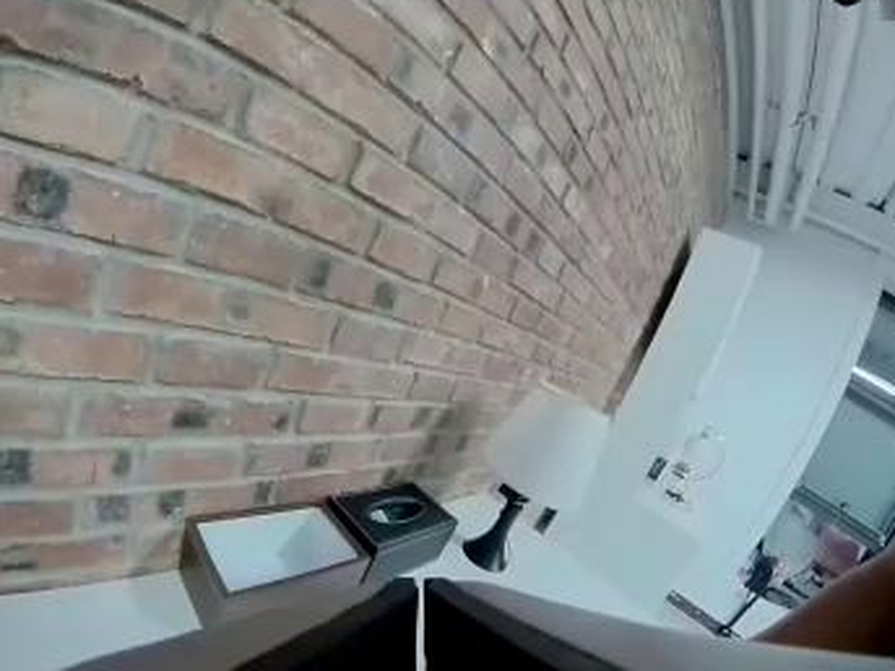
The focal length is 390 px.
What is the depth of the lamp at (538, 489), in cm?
67.8
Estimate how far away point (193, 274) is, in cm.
31.6
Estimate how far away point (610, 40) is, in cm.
54.7
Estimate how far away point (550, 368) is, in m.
0.99
